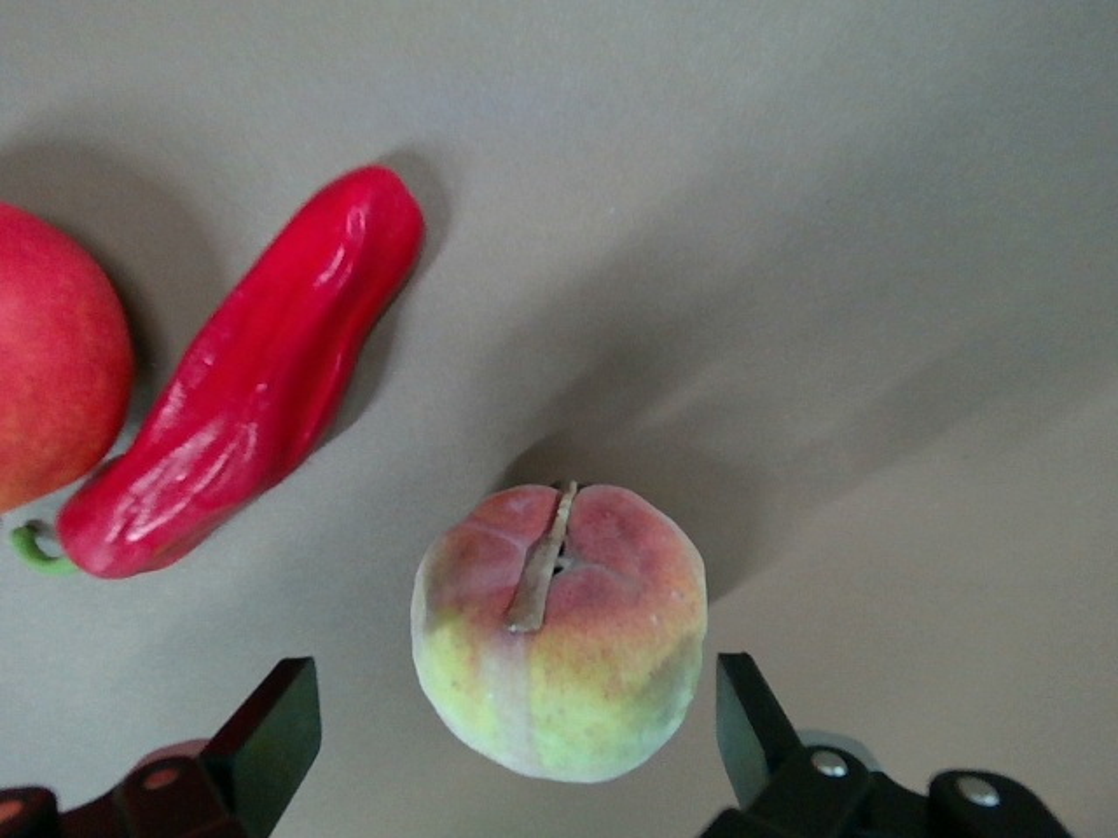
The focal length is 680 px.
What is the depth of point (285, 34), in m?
0.155
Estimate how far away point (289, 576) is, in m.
0.214
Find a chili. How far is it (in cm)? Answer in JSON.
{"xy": [255, 419], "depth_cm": 15.6}
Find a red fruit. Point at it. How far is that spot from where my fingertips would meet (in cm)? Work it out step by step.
Where the fingertips would meet: pixel (518, 667), depth ≈ 16.4 cm
Red fruit: pixel (53, 360), depth ≈ 15.2 cm
Forward = object depth - fingertip depth = 15.2 - 16.4 = -1.2 cm
Right of the fingertips ≈ -10.5 cm
Down from the fingertips ≈ -7.4 cm
Distance = sqrt(forward^2 + right^2 + down^2) = sqrt((-1.2)^2 + (-10.5)^2 + (-7.4)^2) = 12.9 cm
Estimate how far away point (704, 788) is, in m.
0.244
